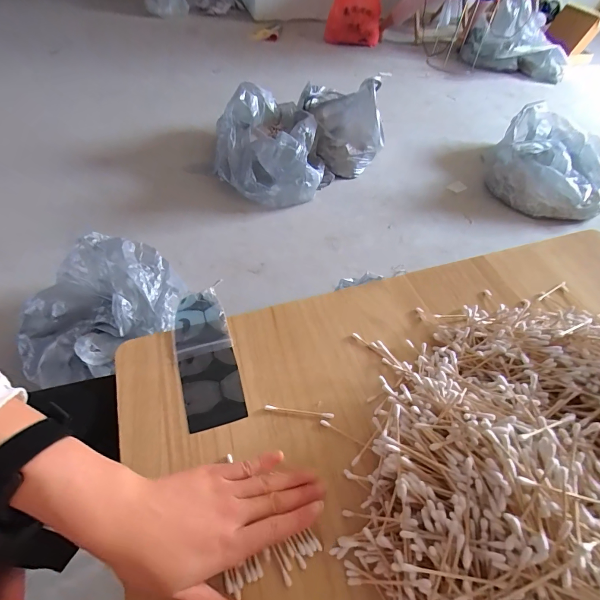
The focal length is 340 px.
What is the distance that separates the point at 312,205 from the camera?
53.81 inches

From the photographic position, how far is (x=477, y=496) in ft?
0.86

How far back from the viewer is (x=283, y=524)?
0.27 m

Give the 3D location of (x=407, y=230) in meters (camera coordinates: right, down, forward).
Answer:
(0.413, -0.266, 1.312)

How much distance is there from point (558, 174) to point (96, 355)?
167.5 centimetres

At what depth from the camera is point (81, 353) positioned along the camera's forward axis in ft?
2.39

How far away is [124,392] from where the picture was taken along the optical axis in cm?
36.3

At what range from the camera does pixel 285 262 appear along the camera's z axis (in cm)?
120.6

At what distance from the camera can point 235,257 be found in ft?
3.90

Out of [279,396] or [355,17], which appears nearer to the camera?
[279,396]

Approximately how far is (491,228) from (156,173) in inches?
55.80

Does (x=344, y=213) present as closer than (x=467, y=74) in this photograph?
Yes

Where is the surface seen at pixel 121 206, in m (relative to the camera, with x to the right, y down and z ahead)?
(-0.730, -0.382, 1.399)

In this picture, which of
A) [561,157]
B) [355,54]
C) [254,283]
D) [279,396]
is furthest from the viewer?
[355,54]

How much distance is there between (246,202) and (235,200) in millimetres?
43

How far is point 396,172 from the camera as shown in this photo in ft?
5.24

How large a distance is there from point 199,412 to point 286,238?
98.4cm

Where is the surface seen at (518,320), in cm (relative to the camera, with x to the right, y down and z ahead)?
(26.4, 2.5, 41.5)

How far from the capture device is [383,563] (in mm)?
275

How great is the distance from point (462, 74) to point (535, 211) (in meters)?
1.41

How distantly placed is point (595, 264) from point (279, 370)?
0.51 m

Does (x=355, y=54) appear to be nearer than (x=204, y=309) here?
No

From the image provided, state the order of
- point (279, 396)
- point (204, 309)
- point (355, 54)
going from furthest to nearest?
1. point (355, 54)
2. point (204, 309)
3. point (279, 396)
